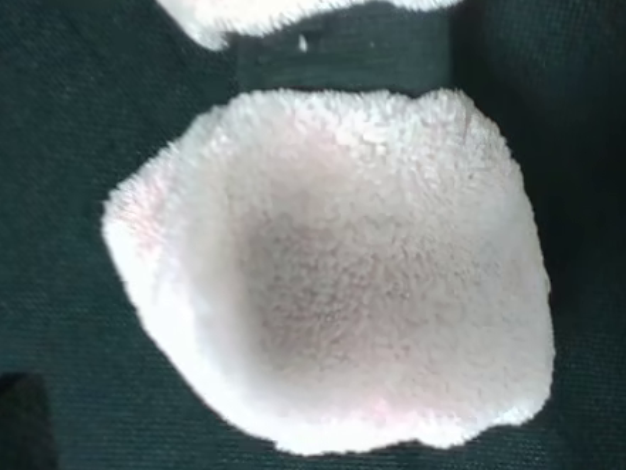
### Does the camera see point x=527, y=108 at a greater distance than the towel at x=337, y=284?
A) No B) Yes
B)

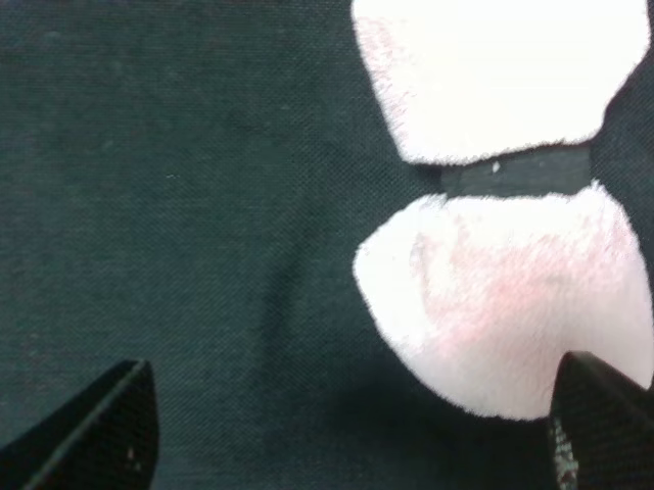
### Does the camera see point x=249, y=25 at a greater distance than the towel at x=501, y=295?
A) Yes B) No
A)

